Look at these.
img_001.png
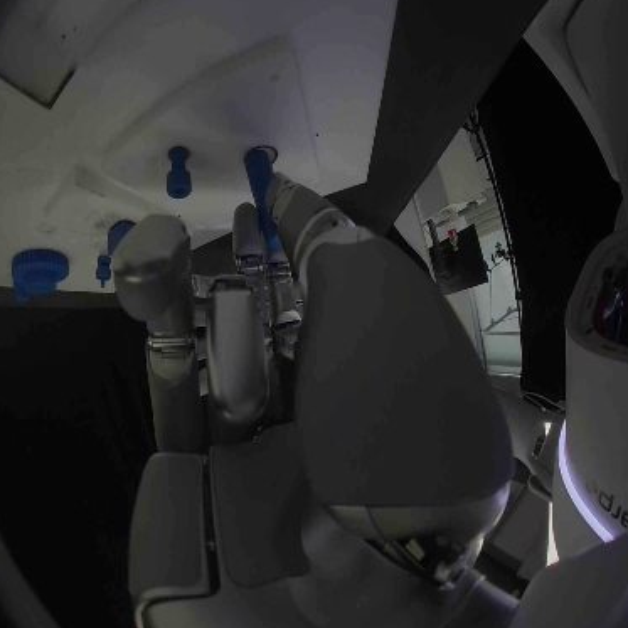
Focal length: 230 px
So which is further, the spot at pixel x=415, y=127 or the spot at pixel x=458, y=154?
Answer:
spot at pixel x=458, y=154
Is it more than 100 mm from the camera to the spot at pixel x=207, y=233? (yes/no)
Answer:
yes
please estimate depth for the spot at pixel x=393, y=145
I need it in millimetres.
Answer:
165
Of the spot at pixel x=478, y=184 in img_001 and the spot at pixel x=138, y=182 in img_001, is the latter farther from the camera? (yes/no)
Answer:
no
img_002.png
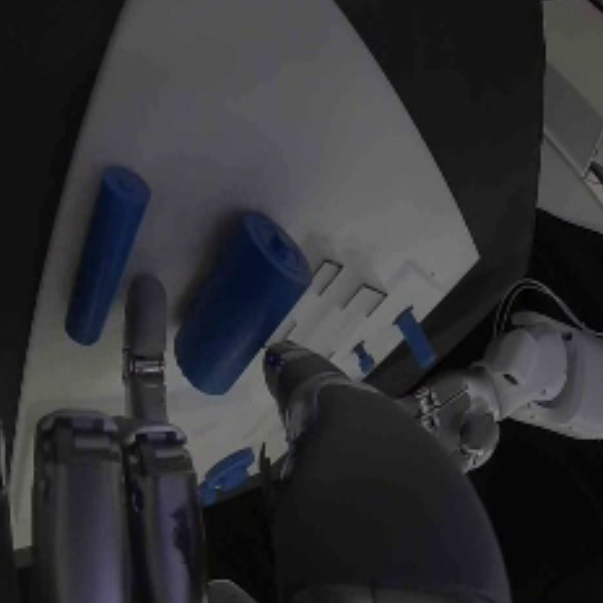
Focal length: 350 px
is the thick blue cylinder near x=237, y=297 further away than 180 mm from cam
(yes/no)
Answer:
no
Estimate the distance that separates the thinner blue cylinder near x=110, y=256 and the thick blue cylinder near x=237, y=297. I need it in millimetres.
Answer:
40
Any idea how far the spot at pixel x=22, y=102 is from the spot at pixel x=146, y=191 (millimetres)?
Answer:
35
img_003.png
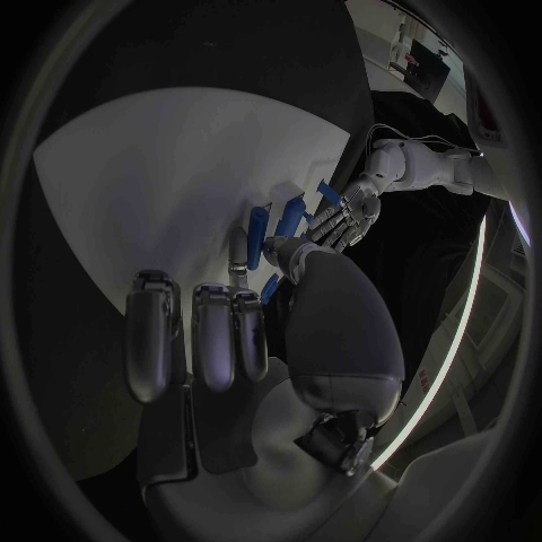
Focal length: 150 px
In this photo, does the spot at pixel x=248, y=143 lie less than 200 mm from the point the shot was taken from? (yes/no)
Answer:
yes
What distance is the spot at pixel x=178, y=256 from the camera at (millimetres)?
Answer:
87
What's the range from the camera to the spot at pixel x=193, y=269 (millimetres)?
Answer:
105
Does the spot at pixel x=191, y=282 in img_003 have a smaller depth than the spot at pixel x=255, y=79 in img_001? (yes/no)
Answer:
no
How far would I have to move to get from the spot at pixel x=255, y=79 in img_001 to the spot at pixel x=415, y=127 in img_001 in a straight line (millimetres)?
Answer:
133
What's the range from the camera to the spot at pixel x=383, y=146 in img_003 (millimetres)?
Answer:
261
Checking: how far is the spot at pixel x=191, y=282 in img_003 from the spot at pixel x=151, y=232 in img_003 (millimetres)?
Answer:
54
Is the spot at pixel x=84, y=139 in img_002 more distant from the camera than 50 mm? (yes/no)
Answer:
yes
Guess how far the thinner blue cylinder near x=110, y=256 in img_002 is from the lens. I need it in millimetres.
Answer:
82
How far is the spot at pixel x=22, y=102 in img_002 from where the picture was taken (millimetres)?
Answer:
56
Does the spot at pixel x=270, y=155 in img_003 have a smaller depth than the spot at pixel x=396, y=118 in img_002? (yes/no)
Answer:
yes
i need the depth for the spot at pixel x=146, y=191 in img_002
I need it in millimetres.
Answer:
82
